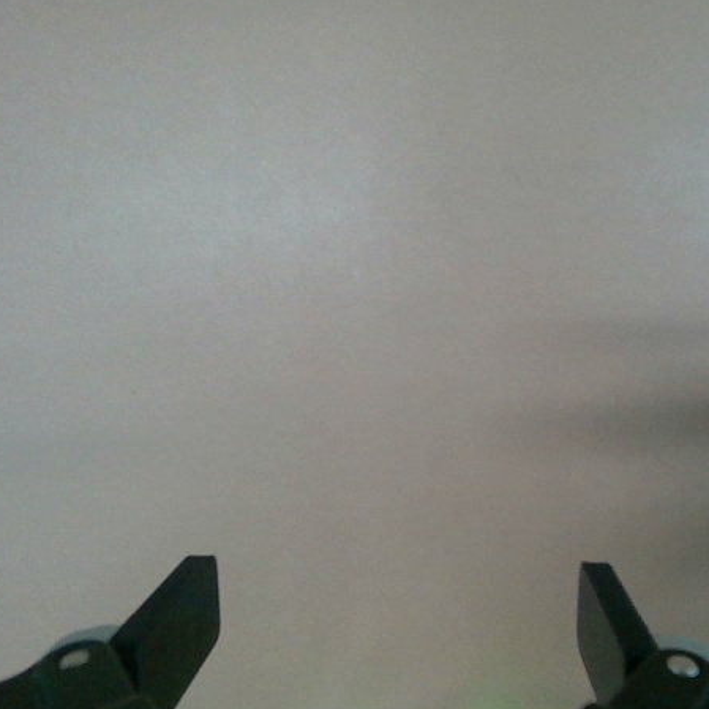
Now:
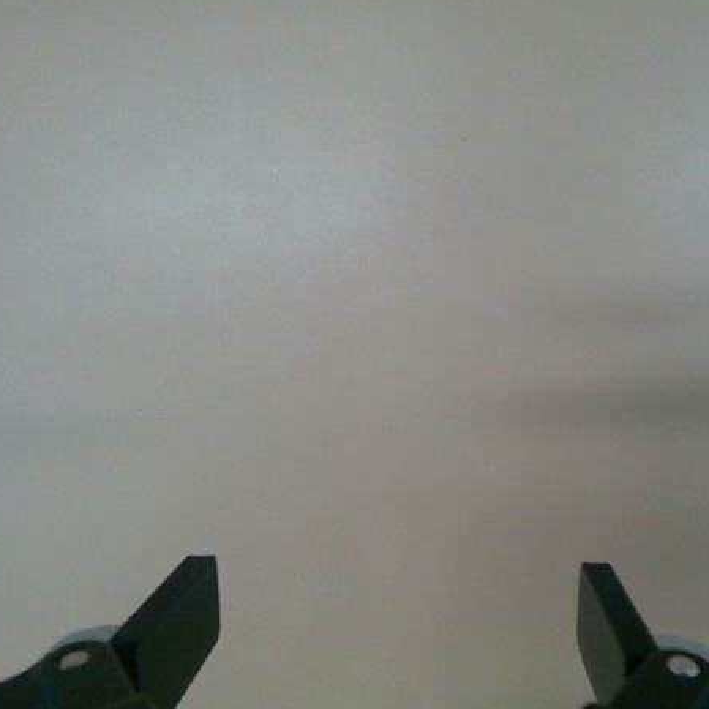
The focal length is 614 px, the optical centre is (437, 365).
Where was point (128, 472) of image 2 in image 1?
[123, 453]
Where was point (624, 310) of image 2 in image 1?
[596, 295]
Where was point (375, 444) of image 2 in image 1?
[359, 425]
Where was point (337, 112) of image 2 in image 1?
[322, 109]
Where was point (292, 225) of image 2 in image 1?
[280, 215]
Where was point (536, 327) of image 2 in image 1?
[512, 312]
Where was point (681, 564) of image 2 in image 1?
[654, 542]
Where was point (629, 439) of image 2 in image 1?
[602, 420]
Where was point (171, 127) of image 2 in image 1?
[166, 122]
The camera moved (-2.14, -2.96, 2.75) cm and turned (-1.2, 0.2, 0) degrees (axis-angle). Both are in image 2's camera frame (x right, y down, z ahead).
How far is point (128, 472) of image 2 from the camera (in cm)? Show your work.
Match in image 1: (123, 453)
Lens distortion: small
Corrected for the turn = (123, 453) rotated by (1.2, -0.2, 0) degrees = (121, 440)
Disparity in y = 440 − 472 = -32 px
Pixels from centre = 440 − 365 = 75 px
Depth = (focal length × move down − pixels from centre × move ahead) ÷ disparity = (614 × (-2.96) − 75 × 2.75) ÷ (-32) = (-1817.44 − 206.25) ÷ (-32) = -2023.69 ÷ (-32) = 63.2 cm
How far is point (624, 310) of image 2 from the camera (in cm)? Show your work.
Match in image 1: (596, 295)
Lens distortion: small
Corrected for the turn = (596, 295) rotated by (1.2, -0.2, 0) degrees = (594, 282)
Disparity in x = 594 − 624 = -30 px
Pixels from centre = 594 − 437 = 157 px
Depth = (focal length × move right − pixels from centre × move ahead) ÷ disparity = (614 × (-2.14) − 157 × 2.75) ÷ (-30) = (-1313.96 − 431.75) ÷ (-30) = -1745.71 ÷ (-30) = 58.2 cm
